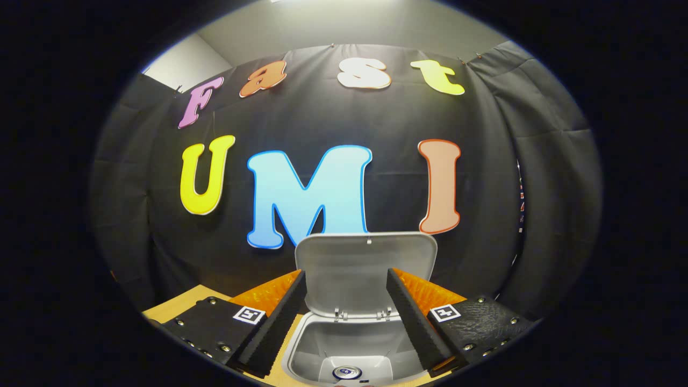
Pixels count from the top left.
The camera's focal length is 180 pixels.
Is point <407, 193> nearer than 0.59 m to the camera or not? yep
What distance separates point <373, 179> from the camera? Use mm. 438
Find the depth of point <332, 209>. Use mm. 429
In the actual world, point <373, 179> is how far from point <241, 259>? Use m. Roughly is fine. 0.51
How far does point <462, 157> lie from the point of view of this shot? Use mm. 443
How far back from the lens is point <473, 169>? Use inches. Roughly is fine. 18
